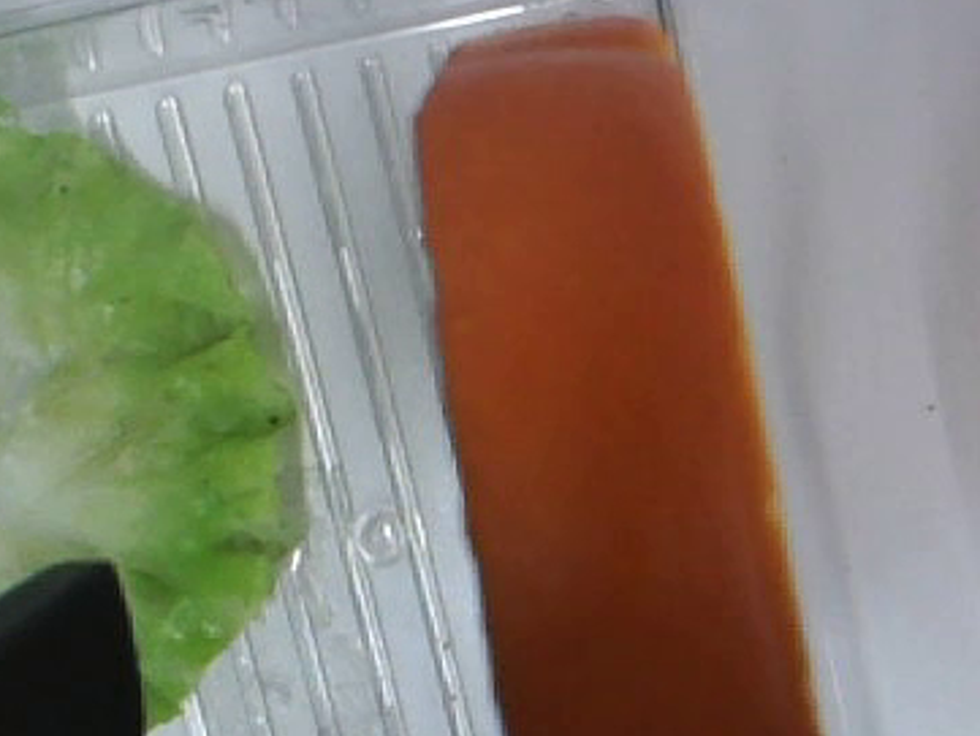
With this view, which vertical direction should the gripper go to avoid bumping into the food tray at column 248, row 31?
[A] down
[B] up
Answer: A
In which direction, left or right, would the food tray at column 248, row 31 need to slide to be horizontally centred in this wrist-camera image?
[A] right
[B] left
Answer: A
